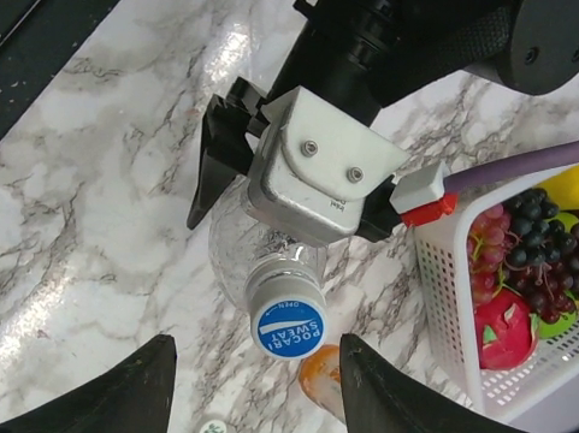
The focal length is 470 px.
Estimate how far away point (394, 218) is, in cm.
18.1
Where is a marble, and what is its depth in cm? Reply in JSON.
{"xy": [61, 257], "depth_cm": 37.6}
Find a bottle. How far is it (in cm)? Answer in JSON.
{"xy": [267, 272], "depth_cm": 18.5}
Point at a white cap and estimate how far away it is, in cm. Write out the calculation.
Location: (287, 302)
Opposite edges: (280, 261), (293, 358)
Apparent span = √((293 − 280)² + (358 − 261)²) = 98 px
Real span ≈ 3.8 cm
Distance = focal length × real span ÷ apparent span = 470 × 3.8 ÷ 98 = 18.2 cm
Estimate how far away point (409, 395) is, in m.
0.094
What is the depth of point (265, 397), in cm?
49.7
